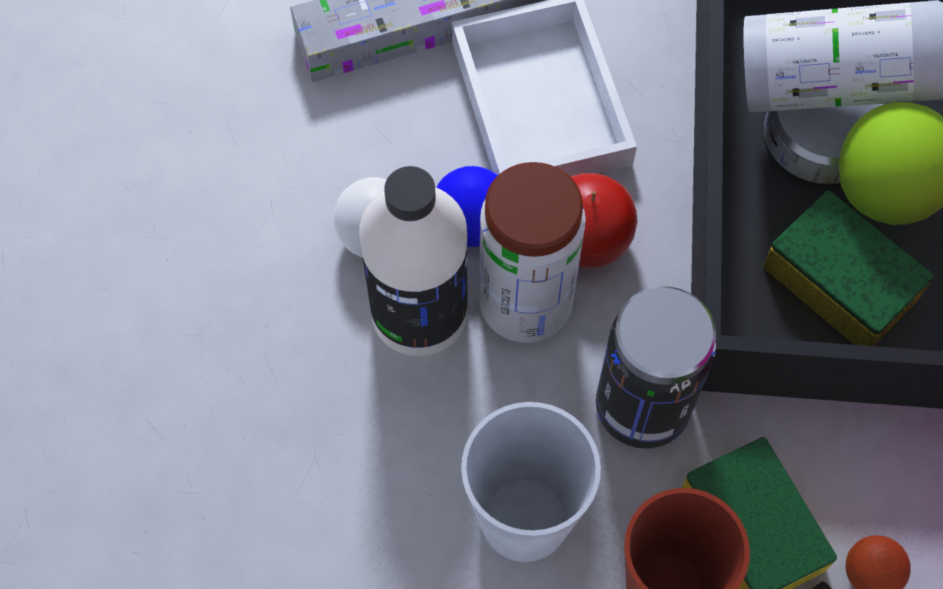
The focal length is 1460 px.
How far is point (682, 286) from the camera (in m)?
1.027
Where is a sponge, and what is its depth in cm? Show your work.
Location: (846, 270)
Opposite edges: (792, 224), (901, 316)
Size in the image = √((901 - 792)² + (316 - 224)²) = 143 px
Real size ≈ 9.5 cm
Depth = focal length · real size / size in the image = 1460 · 9.5 / 143 = 97.0 cm
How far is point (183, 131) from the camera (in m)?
1.079
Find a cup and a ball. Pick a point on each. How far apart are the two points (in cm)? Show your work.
Cup: pixel (530, 478), depth ≈ 96.1 cm
Ball: pixel (877, 564), depth ≈ 90.5 cm
Difference across the image ≈ 21.8 cm
Depth difference = 96.1 - 90.5 = 5.6 cm
Straight-line distance = √(difference across the image² + depth difference²) = √(21.8² + 5.6²) = 22.5 cm
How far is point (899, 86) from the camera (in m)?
0.969
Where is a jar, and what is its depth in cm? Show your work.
Location: (655, 367)
Opposite edges: (605, 354), (705, 379)
Size in the image = √((705 - 605)² + (379 - 354)²) = 103 px
Real size ≈ 6.2 cm
Depth = focal length · real size / size in the image = 1460 · 6.2 / 103 = 87.9 cm
